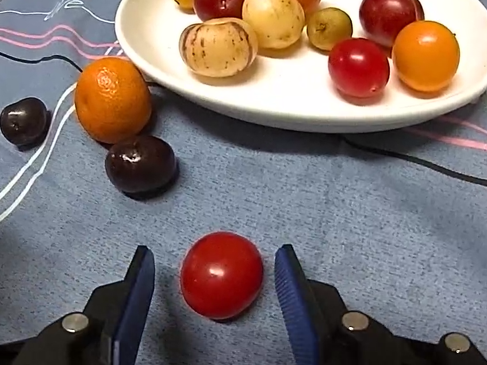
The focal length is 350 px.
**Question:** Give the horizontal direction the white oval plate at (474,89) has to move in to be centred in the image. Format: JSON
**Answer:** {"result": "left"}

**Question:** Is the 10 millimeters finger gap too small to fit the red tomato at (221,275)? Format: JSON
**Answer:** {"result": true}

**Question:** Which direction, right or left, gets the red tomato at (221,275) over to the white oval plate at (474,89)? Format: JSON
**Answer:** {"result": "right"}

